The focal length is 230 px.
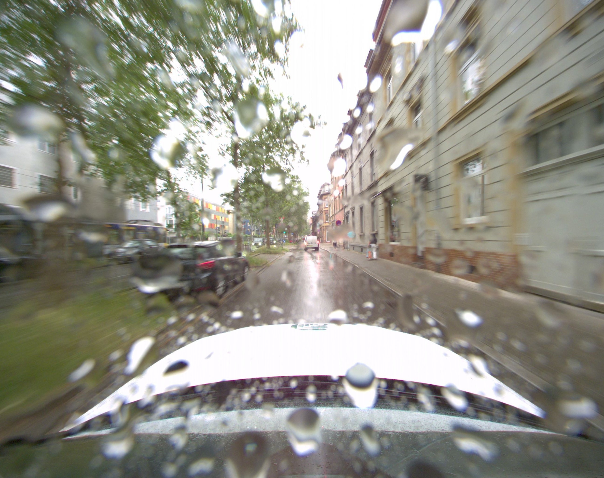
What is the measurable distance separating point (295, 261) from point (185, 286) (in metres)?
9.40

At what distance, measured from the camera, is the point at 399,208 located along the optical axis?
35.8ft

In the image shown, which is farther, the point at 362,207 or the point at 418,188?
the point at 362,207

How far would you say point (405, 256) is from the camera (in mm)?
10329

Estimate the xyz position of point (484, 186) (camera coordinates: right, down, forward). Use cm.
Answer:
(457, -130, 580)

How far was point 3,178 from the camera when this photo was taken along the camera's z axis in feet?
56.4

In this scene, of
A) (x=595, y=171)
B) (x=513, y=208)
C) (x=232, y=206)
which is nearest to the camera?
(x=595, y=171)

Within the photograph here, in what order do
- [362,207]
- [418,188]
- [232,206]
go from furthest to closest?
1. [362,207]
2. [232,206]
3. [418,188]

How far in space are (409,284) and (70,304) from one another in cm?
719

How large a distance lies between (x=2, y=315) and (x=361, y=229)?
1796cm

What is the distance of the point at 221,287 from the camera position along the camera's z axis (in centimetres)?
536

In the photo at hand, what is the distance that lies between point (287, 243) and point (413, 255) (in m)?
47.6

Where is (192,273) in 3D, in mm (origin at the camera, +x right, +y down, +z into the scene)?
(-2627, 819, 5237)

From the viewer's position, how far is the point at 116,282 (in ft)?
18.5

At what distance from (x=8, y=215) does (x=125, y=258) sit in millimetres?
10167

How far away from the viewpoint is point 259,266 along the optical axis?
1157 cm

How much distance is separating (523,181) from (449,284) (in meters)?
2.92

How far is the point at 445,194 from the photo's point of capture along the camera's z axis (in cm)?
743

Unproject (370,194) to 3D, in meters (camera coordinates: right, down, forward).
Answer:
(4.47, -2.99, 15.81)

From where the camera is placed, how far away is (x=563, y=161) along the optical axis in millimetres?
4143

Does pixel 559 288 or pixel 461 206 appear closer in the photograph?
pixel 559 288

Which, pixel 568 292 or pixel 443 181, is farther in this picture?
pixel 443 181

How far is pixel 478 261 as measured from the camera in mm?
5964
